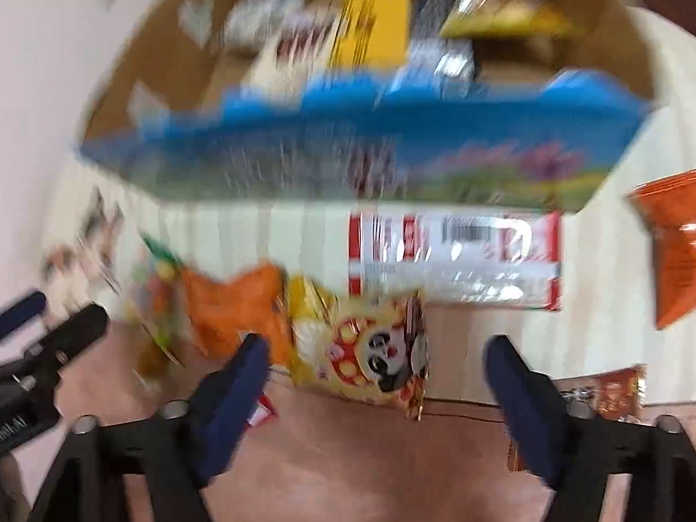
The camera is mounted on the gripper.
Input: depth from camera for the yellow panda pack seen at (357, 348)
Measure in inches. Answer in JSON.
Output: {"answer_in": 8.2}
Input: Could you tell me whether the red-white pack seen at (473, 257) would fit into a gap 5.8 inches wide? Answer in JSON.
Output: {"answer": true}
Input: If I'm looking through this camera, how far away is the red-white pack seen at (473, 257)? Measure in inches. Answer in JSON.
Output: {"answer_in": 8.5}
